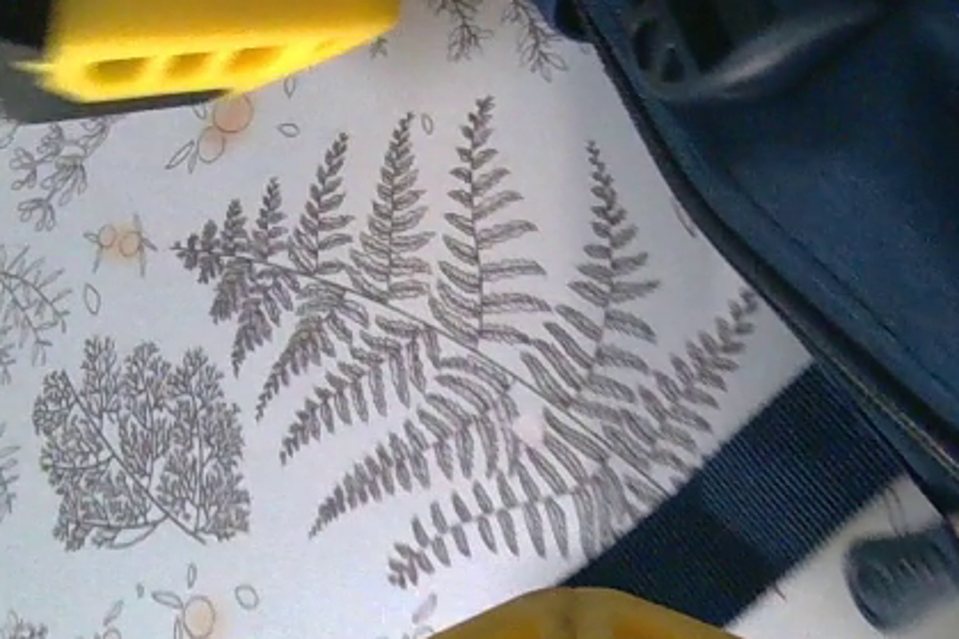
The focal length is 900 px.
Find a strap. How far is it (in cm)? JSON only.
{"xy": [809, 463], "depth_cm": 15.7}
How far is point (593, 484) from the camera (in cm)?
17.3
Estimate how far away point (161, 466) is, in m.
0.212
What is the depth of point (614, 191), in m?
0.185
